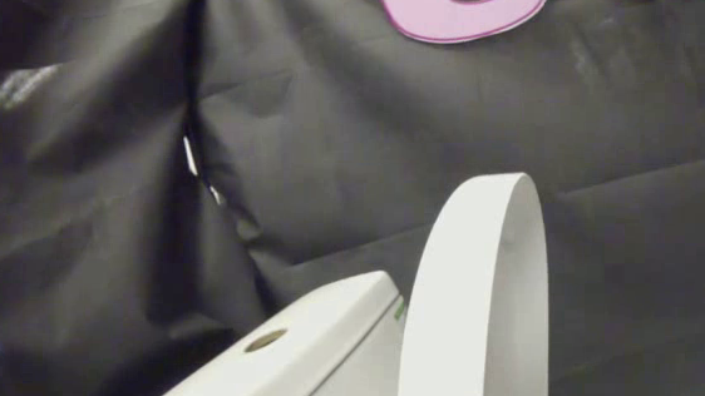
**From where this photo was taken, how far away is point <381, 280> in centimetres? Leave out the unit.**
45.2

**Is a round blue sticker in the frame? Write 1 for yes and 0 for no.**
0

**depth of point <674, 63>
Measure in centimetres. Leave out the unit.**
49.8

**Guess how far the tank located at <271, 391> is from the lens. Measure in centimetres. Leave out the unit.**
25.7

